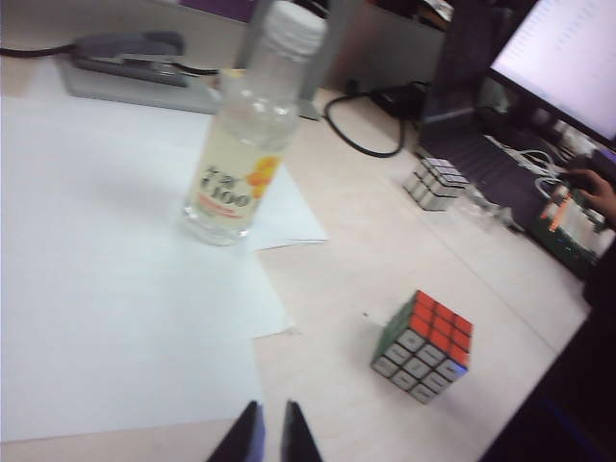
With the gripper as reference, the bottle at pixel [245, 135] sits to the left.
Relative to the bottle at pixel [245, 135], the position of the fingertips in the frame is lower.
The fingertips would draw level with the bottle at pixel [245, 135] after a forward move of 25.8 cm.
